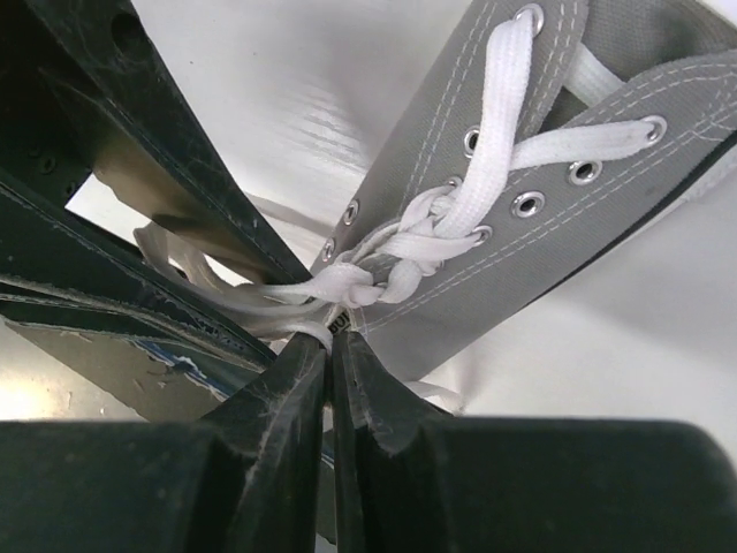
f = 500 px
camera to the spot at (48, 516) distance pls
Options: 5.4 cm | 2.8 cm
2.8 cm
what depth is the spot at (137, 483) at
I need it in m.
0.030 m
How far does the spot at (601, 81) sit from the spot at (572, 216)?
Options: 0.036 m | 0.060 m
0.036 m
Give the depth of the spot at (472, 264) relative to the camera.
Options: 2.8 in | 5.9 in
5.9 in
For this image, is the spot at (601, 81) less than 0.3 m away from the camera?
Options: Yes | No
Yes
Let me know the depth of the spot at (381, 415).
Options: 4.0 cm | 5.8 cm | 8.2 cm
8.2 cm
